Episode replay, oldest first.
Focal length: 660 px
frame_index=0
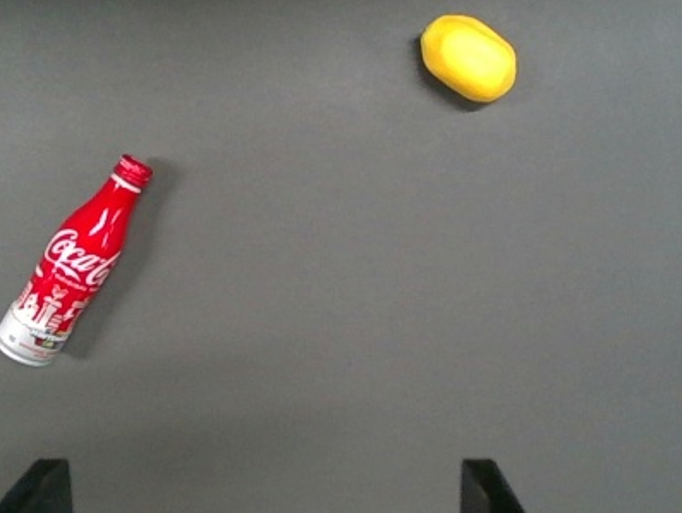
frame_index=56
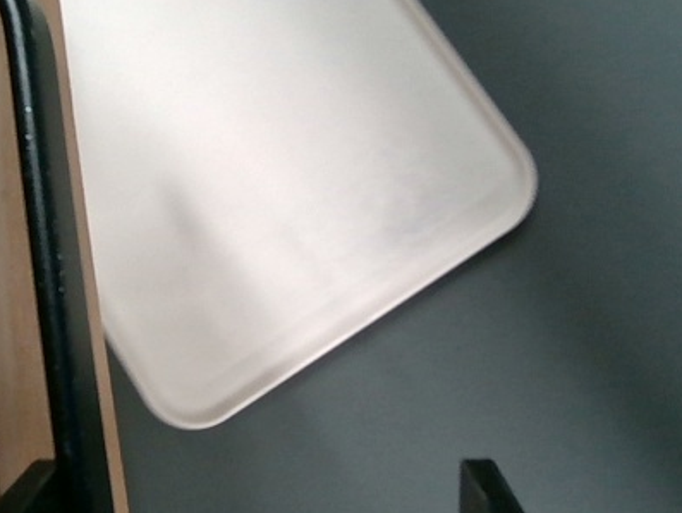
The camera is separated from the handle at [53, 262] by 5.4 in.
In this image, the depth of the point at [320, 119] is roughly 16.6 in.
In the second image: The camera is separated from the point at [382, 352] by 16.2 in.
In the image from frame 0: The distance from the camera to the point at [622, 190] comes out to 23.5 in.
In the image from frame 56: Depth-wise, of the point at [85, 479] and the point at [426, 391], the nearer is the point at [85, 479].
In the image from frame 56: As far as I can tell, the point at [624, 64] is 16.4 in from the camera.
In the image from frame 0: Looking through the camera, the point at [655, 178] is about 23.5 in away.
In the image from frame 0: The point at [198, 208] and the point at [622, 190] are 14.7 in apart.
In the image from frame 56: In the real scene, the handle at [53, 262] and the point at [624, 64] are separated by 15.1 in, point to point.
